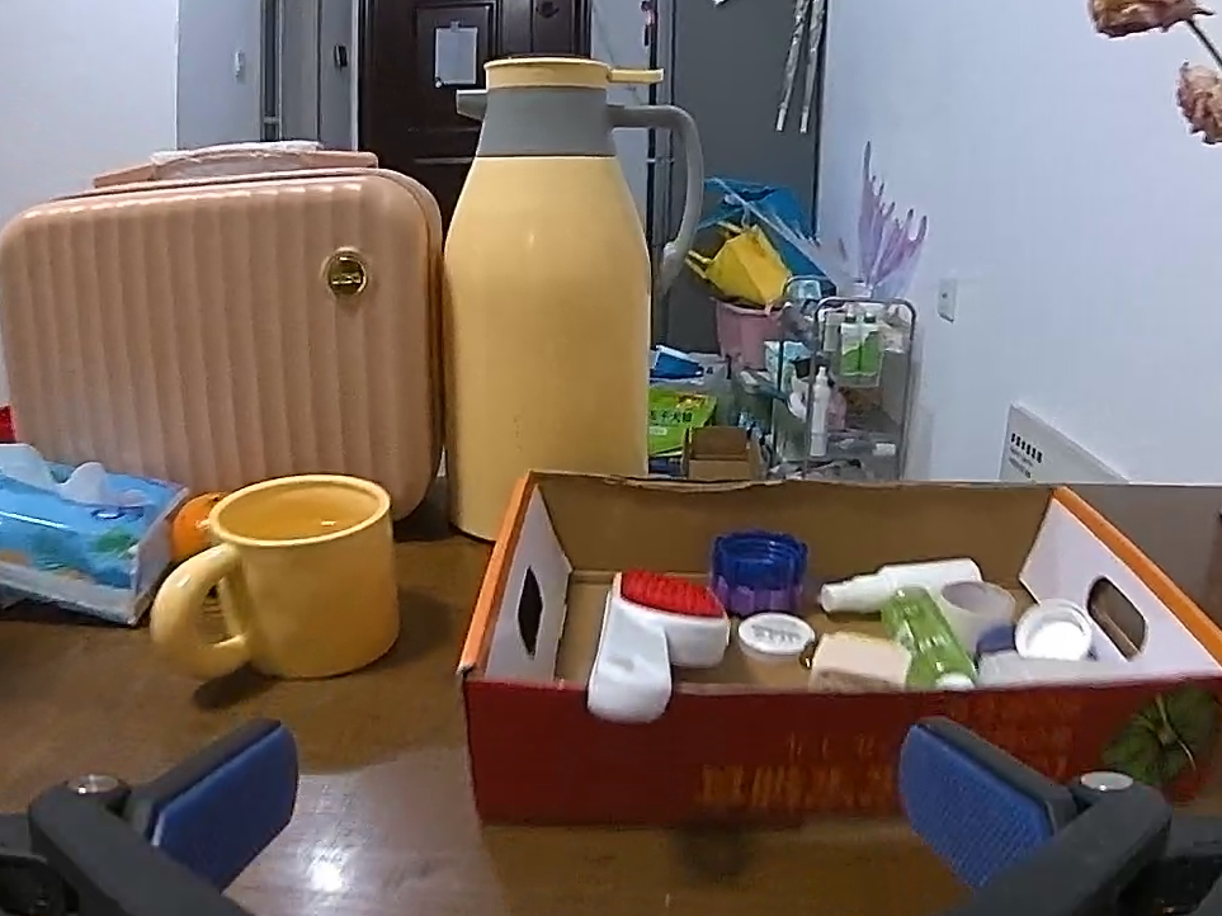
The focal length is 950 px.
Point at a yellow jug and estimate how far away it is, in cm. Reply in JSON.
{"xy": [545, 251], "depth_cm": 56.0}
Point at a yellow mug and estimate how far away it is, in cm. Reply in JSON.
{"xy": [298, 560], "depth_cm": 43.1}
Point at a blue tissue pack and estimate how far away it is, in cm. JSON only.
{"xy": [80, 537], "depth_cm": 47.2}
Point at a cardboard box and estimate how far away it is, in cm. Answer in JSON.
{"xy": [742, 744], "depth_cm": 33.7}
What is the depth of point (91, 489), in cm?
49.5
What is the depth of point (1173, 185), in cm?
108.5
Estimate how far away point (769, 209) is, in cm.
262.9
